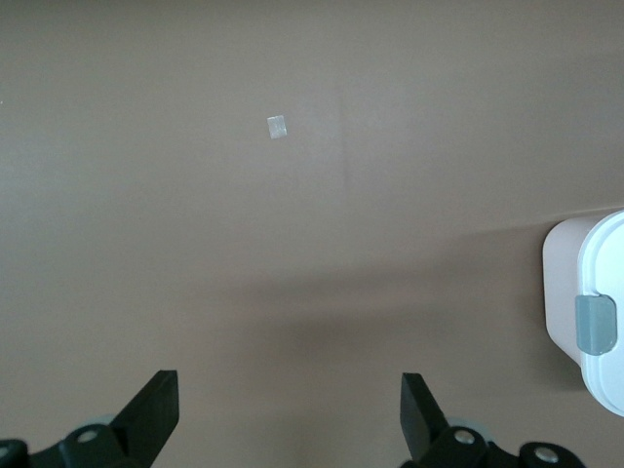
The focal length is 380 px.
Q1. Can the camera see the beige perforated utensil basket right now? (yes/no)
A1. No

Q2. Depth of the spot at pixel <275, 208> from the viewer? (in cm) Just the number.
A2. 55.4

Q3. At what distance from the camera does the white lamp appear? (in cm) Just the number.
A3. Not found

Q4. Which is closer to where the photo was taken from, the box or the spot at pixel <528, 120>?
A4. box

